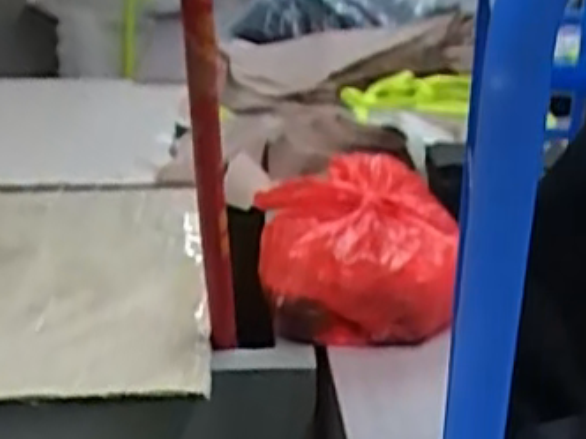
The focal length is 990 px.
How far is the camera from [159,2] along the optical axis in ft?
6.522

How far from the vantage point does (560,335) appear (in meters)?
0.536

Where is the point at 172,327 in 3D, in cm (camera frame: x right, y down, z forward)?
(-10.3, 9.2, 85.1)

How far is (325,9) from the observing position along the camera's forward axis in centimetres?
175.8

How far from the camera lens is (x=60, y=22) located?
6.702ft

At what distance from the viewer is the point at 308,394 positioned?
0.794 m

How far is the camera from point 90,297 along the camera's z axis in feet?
2.967

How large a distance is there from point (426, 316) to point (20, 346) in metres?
0.338

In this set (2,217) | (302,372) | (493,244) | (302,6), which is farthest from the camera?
(302,6)

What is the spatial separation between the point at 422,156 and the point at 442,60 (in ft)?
0.982

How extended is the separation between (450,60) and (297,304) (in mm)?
652

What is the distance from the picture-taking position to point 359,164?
945 millimetres

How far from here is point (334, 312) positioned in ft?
2.785

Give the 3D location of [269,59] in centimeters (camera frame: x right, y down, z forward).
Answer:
(-3.7, -25.5, 157.8)

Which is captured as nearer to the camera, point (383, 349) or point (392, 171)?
point (383, 349)

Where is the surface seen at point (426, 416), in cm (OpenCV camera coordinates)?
(10.5, 15.6, 77.0)

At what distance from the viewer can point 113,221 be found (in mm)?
1083

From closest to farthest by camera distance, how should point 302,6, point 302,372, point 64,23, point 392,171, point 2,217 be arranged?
point 302,372 < point 392,171 < point 2,217 < point 302,6 < point 64,23

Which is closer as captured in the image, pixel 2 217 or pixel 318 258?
pixel 318 258

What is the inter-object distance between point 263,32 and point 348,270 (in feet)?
3.349

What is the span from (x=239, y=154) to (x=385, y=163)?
26.1cm

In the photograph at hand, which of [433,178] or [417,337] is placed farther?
[433,178]

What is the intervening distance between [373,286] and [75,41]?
4.456ft
